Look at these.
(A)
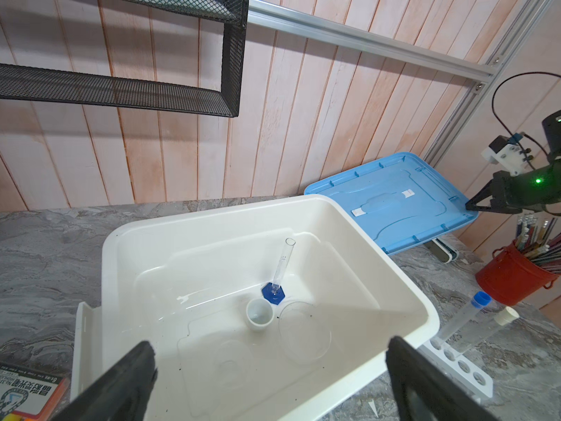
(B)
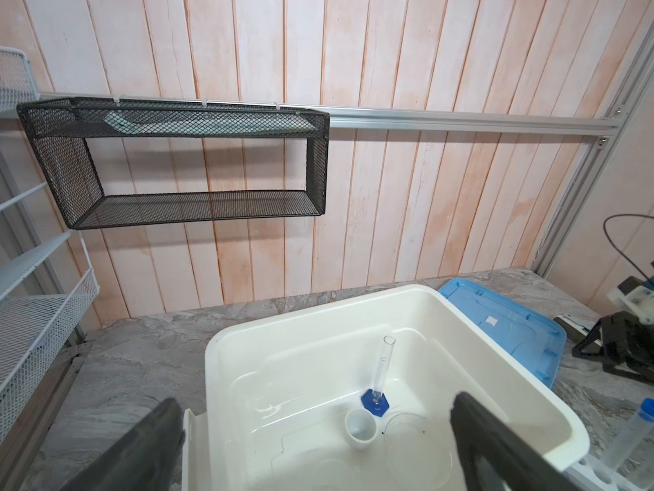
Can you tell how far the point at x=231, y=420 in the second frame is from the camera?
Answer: approximately 0.302 m
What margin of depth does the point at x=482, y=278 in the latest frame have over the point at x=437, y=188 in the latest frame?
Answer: approximately 0.123 m
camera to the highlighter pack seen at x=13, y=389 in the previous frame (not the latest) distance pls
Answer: approximately 0.248 m
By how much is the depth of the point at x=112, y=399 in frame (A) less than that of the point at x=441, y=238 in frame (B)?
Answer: 0.657 m
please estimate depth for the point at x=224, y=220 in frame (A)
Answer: approximately 0.325 m
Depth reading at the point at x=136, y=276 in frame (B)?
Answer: approximately 0.524 m
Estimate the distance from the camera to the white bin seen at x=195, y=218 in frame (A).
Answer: approximately 0.300 m
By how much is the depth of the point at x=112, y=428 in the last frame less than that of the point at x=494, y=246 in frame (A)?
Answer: 0.346 m
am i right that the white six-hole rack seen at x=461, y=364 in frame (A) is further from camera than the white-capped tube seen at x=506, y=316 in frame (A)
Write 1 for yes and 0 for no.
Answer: 1
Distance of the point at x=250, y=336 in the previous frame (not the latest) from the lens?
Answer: approximately 0.371 m
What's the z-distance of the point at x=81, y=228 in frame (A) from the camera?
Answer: approximately 0.445 m
